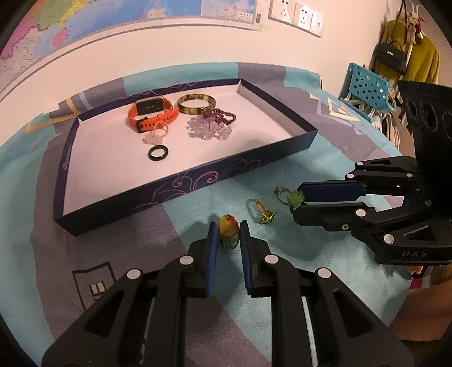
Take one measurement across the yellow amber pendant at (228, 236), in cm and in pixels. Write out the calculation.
Real span: about 2.7 cm
Opposite edges: (228, 213), (229, 249)
Span in pixels = sqrt((229 - 228)^2 + (249 - 213)^2) = 36 px
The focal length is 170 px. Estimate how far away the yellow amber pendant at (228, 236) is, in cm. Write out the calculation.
Depth = focal length * real span / span in pixels = 170 * 2.7 / 36 = 12.8 cm
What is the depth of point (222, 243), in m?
0.12
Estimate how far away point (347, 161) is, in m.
0.22
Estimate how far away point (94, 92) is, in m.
0.22
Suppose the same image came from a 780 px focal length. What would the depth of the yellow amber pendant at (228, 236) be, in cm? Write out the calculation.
Depth = focal length * real span / span in pixels = 780 * 2.7 / 36 = 58.5 cm
